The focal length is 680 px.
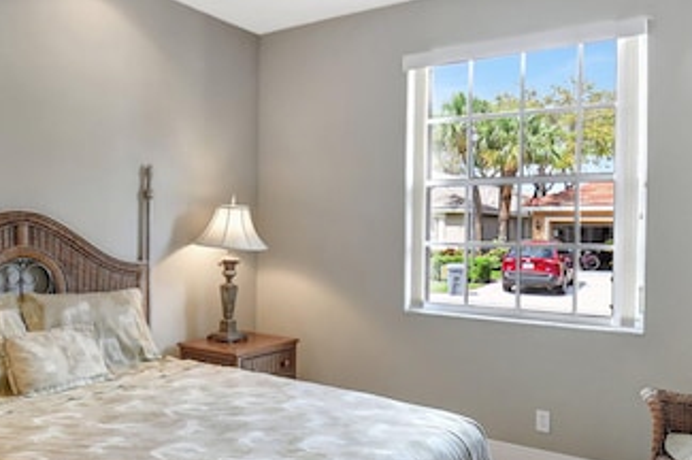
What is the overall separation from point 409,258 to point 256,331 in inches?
52.4

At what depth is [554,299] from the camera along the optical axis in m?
3.98

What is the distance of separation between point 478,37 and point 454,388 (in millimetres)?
2078

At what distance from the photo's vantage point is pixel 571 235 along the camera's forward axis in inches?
155

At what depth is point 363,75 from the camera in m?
4.61

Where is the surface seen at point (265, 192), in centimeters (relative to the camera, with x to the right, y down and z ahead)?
(-60, -26, 501)

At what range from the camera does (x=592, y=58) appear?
3.90m

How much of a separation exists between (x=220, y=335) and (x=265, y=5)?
211 cm

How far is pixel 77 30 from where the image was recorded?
377cm

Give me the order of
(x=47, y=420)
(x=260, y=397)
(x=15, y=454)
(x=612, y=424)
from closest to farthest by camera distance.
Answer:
(x=15, y=454)
(x=47, y=420)
(x=260, y=397)
(x=612, y=424)

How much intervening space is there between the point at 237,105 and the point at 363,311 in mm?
1708

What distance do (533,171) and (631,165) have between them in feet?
1.74

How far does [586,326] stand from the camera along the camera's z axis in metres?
3.78

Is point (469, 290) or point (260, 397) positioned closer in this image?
point (260, 397)

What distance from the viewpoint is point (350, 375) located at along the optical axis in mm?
4533

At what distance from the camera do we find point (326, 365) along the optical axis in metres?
4.64

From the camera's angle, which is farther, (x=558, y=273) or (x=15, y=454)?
(x=558, y=273)

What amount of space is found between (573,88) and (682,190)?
0.83 metres

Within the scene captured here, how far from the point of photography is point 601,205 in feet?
12.6

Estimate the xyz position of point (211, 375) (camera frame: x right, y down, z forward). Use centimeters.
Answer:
(-67, 73, 330)

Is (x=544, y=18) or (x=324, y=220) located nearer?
(x=544, y=18)

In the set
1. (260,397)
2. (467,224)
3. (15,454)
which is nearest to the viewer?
(15,454)

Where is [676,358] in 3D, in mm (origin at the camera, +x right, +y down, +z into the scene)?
(1672, 667, 3507)
